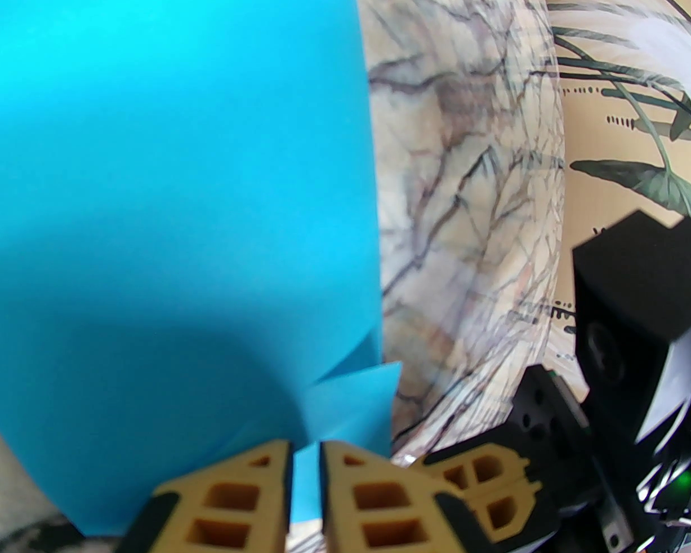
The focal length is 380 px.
Question: Point <410, 91> — depth in metres?
Answer: About 0.108 m.

Question: Hey, which is nearer the camera, point <339, 290> or point <522, 290>?
Answer: Point <339, 290>.

Question: Which is closest to the camera between point <248, 375> and point <438, 259>?
Answer: Point <248, 375>.

Question: Along the viewing direction, how far away is point <353, 148> in metres?
Answer: About 0.088 m.

